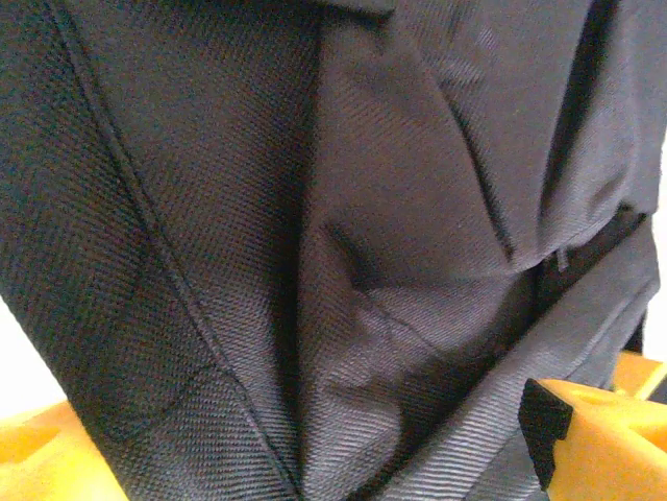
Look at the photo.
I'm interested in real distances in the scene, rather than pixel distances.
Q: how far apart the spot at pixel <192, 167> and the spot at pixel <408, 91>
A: 6.6 cm.
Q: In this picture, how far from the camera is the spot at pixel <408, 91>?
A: 11.7 cm.
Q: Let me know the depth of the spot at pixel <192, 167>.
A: 8.7 cm.
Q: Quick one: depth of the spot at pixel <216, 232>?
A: 8.8 cm.
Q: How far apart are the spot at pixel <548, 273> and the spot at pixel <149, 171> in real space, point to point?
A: 18.1 cm.
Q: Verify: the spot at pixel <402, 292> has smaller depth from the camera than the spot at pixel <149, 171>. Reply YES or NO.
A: NO.
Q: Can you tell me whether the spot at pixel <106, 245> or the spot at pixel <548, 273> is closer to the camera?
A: The spot at pixel <106, 245>.
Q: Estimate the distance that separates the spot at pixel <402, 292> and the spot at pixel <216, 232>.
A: 6.5 cm.
